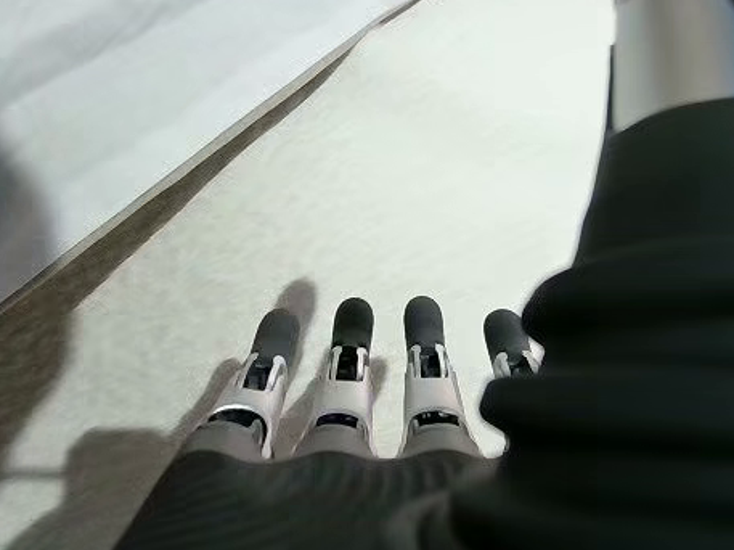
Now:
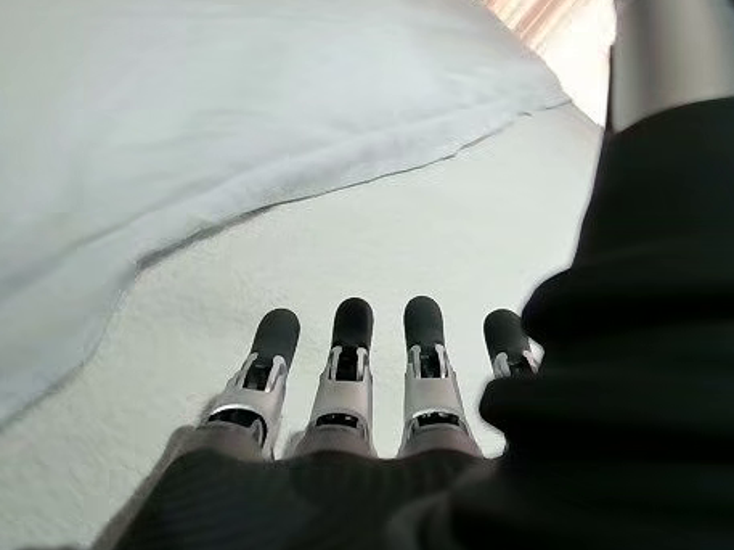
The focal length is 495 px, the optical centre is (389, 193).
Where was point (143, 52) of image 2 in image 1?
out of view
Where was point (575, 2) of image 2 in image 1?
out of view
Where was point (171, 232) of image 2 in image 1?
out of view
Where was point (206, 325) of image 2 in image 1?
[263, 51]
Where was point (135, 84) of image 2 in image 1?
out of view
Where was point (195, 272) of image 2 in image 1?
out of view
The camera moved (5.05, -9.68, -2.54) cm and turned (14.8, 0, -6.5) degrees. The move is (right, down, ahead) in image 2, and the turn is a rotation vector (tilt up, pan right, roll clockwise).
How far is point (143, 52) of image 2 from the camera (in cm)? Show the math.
Same point in image 1: out of view, so can't triangulate
Estimated depth ≈ 40.0 cm
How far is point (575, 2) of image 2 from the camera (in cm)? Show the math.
Same point in image 1: out of view, so can't triangulate
Estimated depth ≈ 289.6 cm
